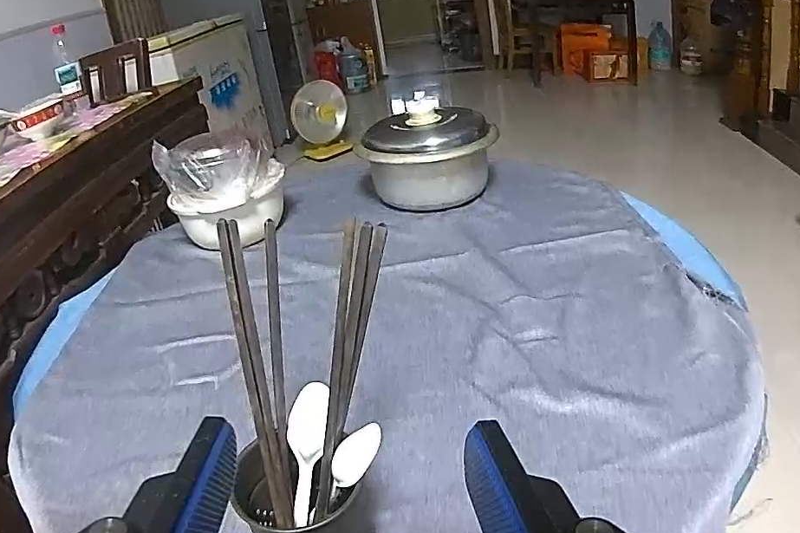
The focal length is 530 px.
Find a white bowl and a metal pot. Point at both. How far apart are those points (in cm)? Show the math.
White bowl: at (266, 204), depth: about 75.8 cm
Metal pot: at (425, 156), depth: about 71.4 cm
Difference across the image: about 23.1 cm
Depth difference = 75.8 - 71.4 = 4.4 cm
Straight-line distance = sqrt(difference across the image^2 + depth difference^2) = sqrt(23.1^2 + 4.4^2) = 23.5 cm
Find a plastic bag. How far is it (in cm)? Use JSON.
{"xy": [213, 172], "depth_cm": 71.6}
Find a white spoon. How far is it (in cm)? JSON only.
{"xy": [353, 458], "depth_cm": 28.7}
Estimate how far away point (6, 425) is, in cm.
57.3
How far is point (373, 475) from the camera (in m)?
0.40
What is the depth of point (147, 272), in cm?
76.2
